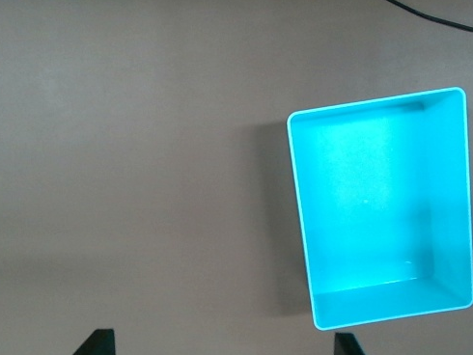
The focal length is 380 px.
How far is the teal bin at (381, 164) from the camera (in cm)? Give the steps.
Actual size: about 24.8 cm
Edge pixels: (300, 220), (469, 198)
Size in pixels = sqrt((469 - 300)^2 + (220 - 198)^2) = 170 px
Distance from the camera = focal length * actual size / size in pixels = 380 * 24.8 / 170 = 55.4 cm
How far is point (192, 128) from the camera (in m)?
0.600
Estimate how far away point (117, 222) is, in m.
0.625
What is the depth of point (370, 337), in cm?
66.6
